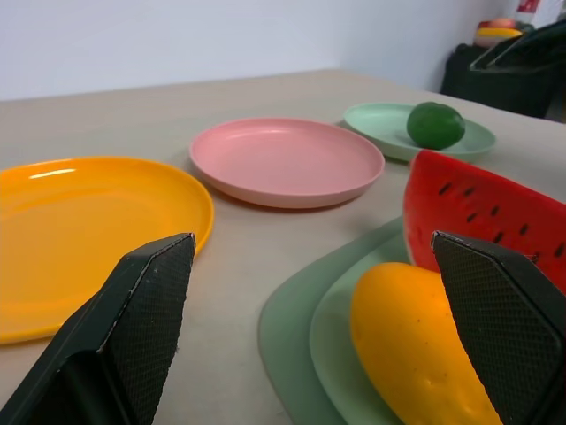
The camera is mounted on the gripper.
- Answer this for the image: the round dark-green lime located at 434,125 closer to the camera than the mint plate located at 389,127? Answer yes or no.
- yes
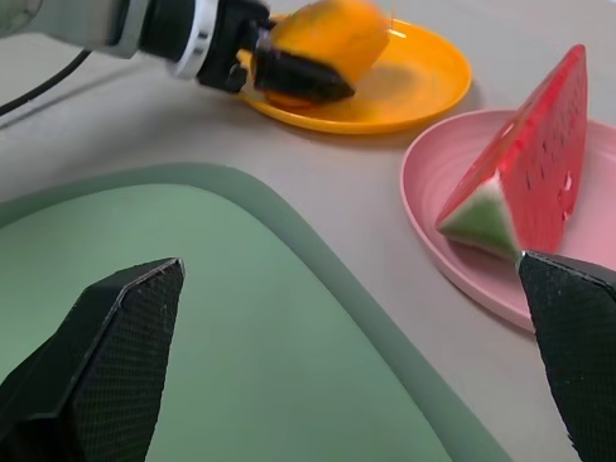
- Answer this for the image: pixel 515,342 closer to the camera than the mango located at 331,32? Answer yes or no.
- yes
